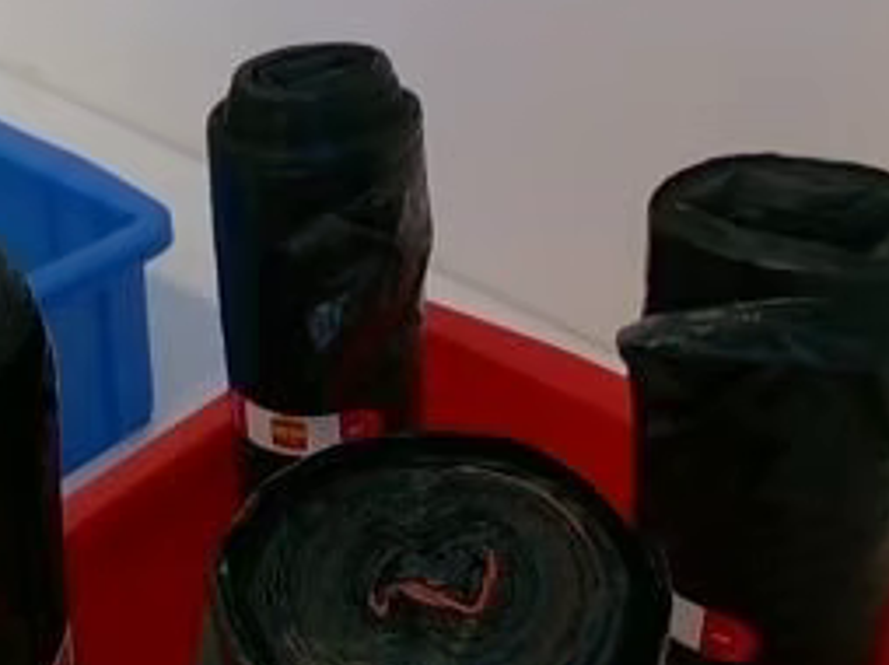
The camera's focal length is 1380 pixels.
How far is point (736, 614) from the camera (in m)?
0.227
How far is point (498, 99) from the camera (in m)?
0.445
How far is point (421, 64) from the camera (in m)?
0.461
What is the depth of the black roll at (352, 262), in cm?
26.3
